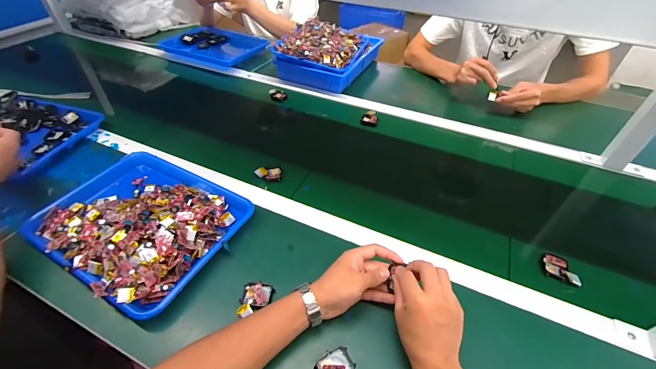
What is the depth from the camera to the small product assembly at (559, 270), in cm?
51.2
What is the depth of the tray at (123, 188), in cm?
56.7
